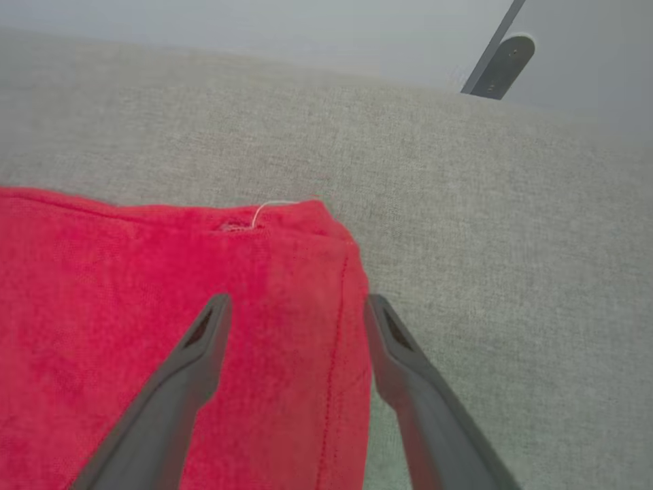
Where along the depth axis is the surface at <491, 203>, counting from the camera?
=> Along the camera's viewing axis, the surface at <491, 203> is 7.6 in out.
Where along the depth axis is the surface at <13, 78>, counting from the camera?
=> Along the camera's viewing axis, the surface at <13, 78> is 7.4 in out.
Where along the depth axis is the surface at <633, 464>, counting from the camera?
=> Along the camera's viewing axis, the surface at <633, 464> is 6.0 in out.
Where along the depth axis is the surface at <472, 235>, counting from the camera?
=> Along the camera's viewing axis, the surface at <472, 235> is 7.2 in out.
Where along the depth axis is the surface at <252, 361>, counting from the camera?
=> Along the camera's viewing axis, the surface at <252, 361> is 5.4 in out.
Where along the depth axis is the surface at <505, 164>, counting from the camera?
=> Along the camera's viewing axis, the surface at <505, 164> is 8.2 in out.
